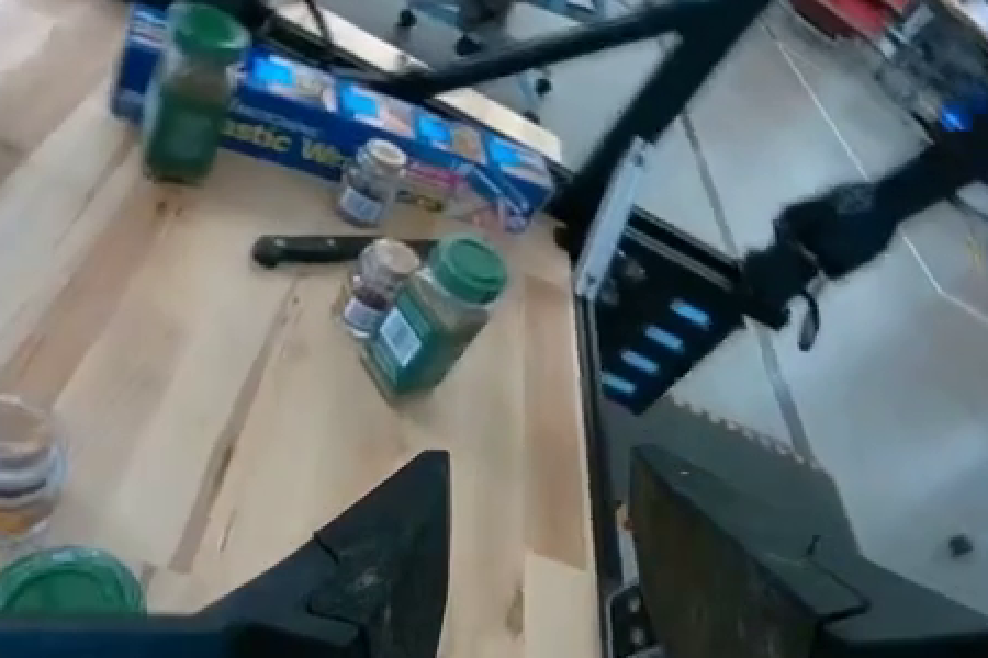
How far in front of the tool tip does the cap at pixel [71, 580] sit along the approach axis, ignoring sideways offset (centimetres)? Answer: 6.9
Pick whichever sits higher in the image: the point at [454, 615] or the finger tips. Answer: the finger tips
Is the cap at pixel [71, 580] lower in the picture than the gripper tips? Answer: yes
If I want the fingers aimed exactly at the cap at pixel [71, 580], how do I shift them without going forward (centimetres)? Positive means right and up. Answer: [-12.3, -7.2]
